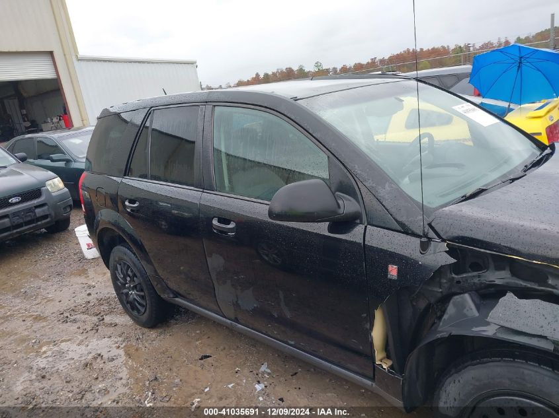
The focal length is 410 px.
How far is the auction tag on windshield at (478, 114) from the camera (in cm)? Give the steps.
Opposite edges: (452, 106), (498, 121)
Real size ≈ 29.9 cm
Apparent size = √((498 - 452)² + (121 - 106)²) = 48 px
Depth = focal length · real size / apparent size = 410 · 29.9 / 48 = 255.4 cm
